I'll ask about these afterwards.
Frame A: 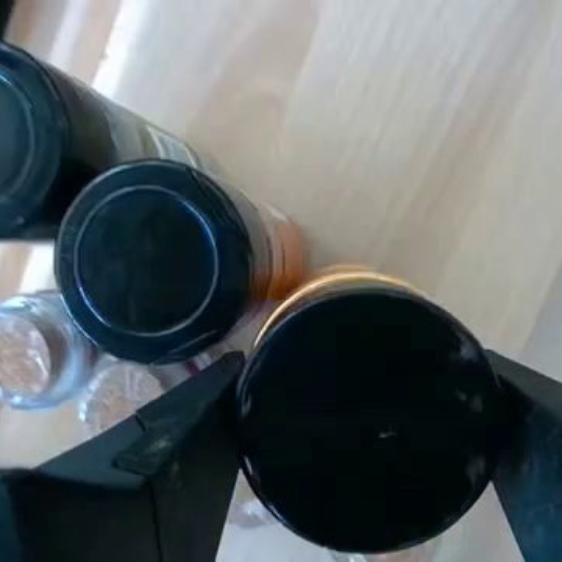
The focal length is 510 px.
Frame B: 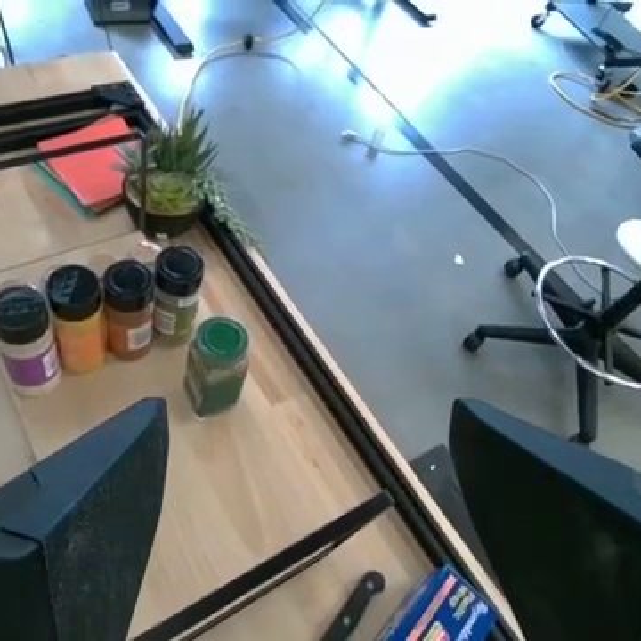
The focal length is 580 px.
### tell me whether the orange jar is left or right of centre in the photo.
left

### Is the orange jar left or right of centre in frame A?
right

